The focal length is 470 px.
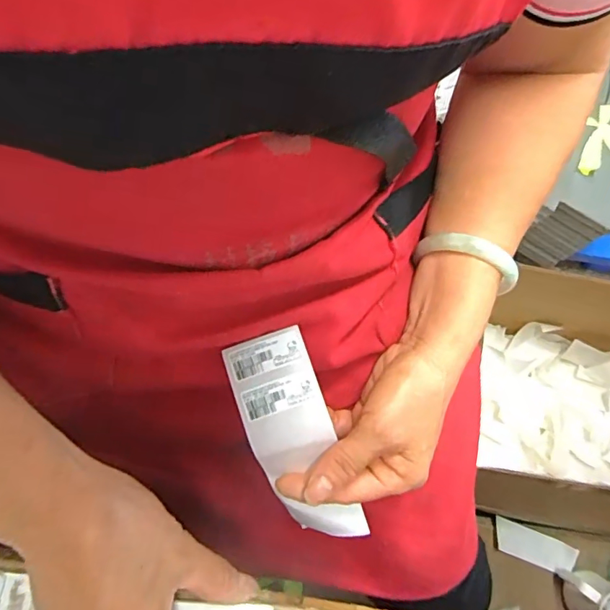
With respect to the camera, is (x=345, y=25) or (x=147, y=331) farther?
(x=147, y=331)

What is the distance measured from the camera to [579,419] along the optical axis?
958 mm

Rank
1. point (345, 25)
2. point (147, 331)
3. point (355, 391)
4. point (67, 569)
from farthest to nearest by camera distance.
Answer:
point (355, 391) > point (147, 331) > point (67, 569) > point (345, 25)

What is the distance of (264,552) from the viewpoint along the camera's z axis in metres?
0.426

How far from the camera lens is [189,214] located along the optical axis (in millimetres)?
225

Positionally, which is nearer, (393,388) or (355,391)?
(393,388)

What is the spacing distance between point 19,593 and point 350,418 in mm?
224

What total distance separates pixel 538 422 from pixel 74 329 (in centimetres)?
94.9

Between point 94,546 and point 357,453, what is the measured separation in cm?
14.4

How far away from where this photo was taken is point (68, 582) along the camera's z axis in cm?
20.9

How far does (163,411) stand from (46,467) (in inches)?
5.25

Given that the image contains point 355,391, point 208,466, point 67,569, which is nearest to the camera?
point 67,569

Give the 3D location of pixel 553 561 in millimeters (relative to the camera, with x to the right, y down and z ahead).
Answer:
(415, 428, 785)

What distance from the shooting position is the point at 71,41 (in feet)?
0.443

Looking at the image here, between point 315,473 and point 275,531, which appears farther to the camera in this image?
point 275,531

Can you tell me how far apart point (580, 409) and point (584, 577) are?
33.5 centimetres

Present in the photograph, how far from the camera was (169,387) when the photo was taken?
1.077 ft

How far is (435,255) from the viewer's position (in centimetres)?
31.9

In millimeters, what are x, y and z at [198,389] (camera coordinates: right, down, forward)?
(-74, 59, 328)

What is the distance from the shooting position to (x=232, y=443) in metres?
0.375

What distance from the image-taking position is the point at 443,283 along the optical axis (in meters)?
0.308

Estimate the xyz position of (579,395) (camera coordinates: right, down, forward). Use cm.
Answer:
(56.3, 18.6, 96.5)

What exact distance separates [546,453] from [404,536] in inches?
28.32
